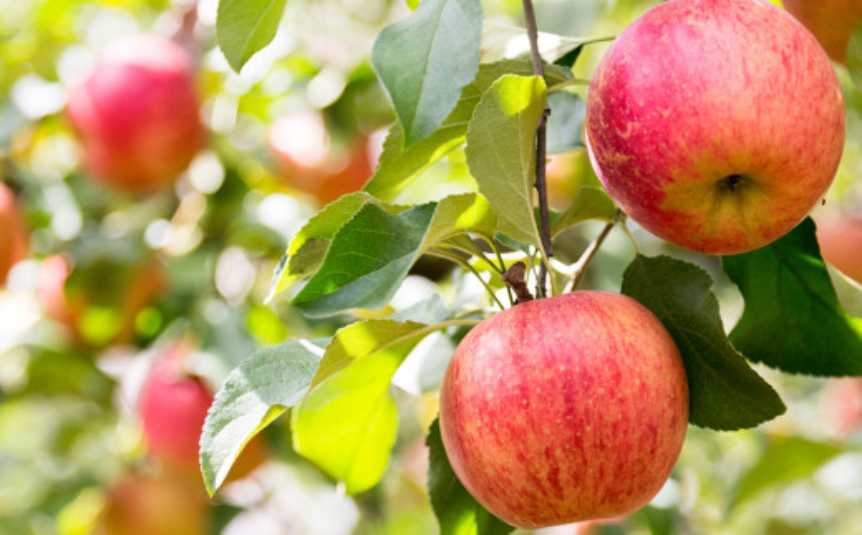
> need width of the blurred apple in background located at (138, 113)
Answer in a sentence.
In reality, the blurred apple in background located at (138, 113) is 7.7 centimeters wide.
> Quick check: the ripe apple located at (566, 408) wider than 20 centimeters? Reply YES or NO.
NO.
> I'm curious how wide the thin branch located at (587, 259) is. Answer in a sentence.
A gripper closing on the thin branch located at (587, 259) needs an opening of about 0.4 centimeters.
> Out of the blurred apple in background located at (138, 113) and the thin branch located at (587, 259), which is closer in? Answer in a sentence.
Of the thin branch located at (587, 259) and the blurred apple in background located at (138, 113), the one nearer the lens is the thin branch.
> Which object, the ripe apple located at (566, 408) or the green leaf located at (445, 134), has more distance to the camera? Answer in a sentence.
Comparing how far the ripe apple located at (566, 408) and the green leaf located at (445, 134) are from the camera, the farther is the green leaf.
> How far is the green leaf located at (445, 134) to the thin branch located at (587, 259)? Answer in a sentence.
The vector from the green leaf located at (445, 134) to the thin branch located at (587, 259) has a length of 6.4 centimeters.
